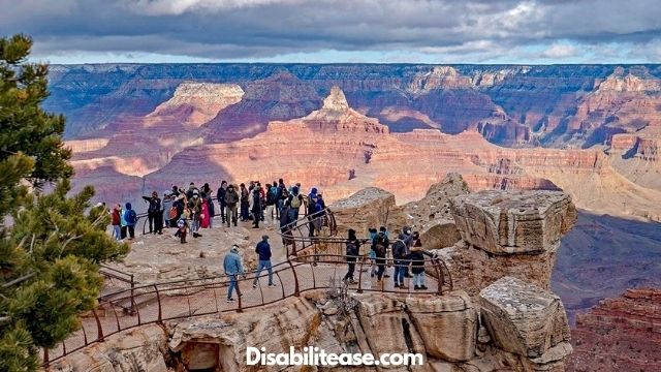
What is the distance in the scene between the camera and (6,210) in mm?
10578

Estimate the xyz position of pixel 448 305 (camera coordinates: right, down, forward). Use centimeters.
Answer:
(265, 267, 1636)

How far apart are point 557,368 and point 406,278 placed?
4.44 metres

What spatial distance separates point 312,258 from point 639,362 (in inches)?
970

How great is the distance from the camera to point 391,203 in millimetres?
25438

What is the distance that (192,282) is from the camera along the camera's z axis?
17.7 m

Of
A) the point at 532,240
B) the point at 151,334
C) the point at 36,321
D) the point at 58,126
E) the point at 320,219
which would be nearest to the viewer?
the point at 36,321

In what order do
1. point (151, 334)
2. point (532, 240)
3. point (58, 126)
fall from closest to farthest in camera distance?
point (58, 126)
point (151, 334)
point (532, 240)

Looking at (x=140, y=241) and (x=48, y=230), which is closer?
(x=48, y=230)

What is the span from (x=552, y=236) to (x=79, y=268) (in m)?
12.8

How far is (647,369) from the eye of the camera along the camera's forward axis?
37375 mm

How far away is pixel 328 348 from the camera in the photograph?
16.1 metres

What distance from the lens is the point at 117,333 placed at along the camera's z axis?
14.5 meters

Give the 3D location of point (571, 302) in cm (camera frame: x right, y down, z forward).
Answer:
(2522, 1215, 7631)

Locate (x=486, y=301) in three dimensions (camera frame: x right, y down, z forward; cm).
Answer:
(351, 258, 1634)

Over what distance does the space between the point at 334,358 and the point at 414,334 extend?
75.9 inches

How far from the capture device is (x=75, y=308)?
987cm

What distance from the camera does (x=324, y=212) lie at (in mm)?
22938

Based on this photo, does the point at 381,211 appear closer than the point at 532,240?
No

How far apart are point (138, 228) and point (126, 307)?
31.3 m

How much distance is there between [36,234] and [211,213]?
555 inches

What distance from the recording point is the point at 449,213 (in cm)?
2478

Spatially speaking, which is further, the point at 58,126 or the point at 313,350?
the point at 313,350
